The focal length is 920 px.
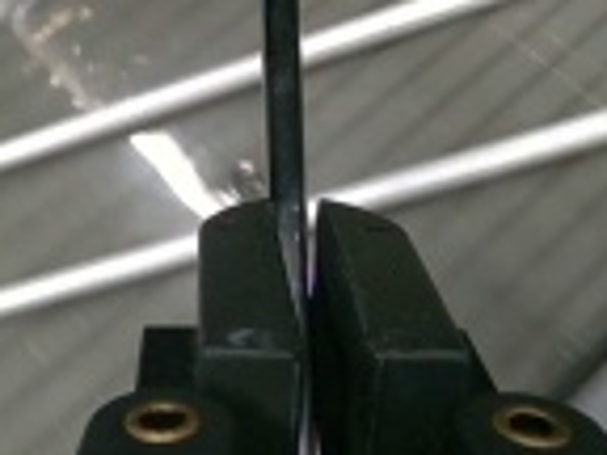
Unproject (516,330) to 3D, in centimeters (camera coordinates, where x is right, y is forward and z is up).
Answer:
(4.4, 20.2, -2.2)

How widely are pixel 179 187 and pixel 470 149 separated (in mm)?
68

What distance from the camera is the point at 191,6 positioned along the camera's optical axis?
0.230m

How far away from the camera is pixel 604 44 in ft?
0.761

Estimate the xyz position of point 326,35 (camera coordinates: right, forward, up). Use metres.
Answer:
(0.005, 0.223, 0.047)

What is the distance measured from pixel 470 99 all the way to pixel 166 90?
0.237ft

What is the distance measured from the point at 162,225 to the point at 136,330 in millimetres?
25

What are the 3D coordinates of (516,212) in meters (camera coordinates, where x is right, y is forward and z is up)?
(0.047, 0.212, 0.003)

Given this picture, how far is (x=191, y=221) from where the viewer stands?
0.206 meters

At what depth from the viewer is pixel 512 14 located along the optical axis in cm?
23.4

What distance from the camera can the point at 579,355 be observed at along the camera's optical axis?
20.0 centimetres

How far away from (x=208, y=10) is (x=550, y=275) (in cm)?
10.4

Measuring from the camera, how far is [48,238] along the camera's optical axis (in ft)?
0.664

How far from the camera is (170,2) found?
0.230 meters

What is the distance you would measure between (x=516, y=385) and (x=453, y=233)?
0.036m

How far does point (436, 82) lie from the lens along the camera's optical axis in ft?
0.738

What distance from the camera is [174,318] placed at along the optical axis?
0.197 meters

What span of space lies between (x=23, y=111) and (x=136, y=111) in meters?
0.028
